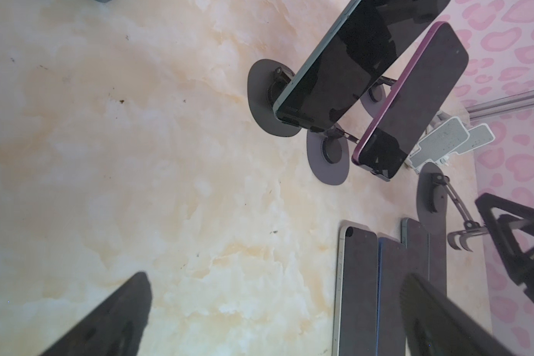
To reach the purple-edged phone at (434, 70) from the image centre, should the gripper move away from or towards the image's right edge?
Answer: towards
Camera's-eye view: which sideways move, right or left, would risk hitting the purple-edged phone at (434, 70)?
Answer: right
